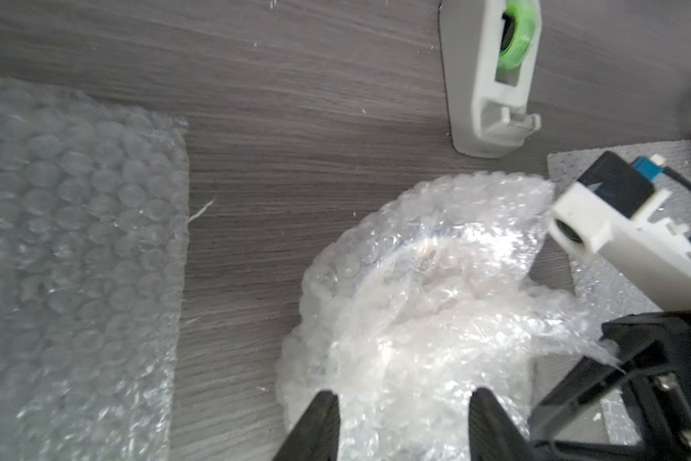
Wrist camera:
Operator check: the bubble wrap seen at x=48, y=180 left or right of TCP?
left

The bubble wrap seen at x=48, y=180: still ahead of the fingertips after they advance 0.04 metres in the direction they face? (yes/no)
yes

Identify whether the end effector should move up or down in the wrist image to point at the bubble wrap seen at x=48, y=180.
up

